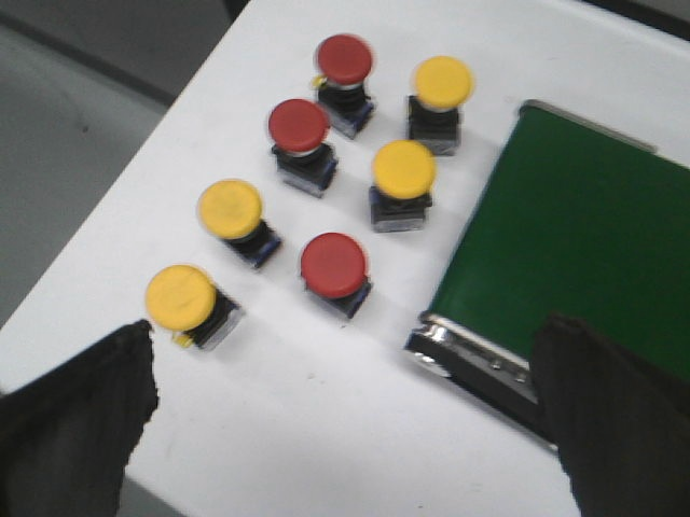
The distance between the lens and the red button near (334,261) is 29.2 centimetres.
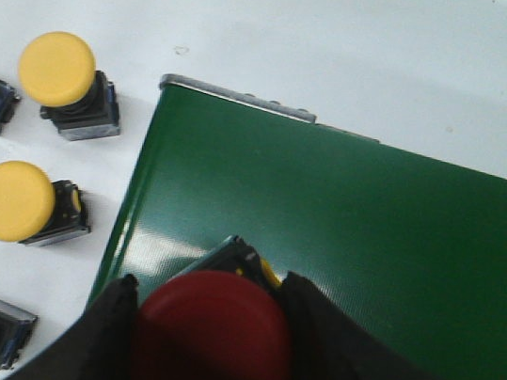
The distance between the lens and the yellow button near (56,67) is 22.7 centimetres.
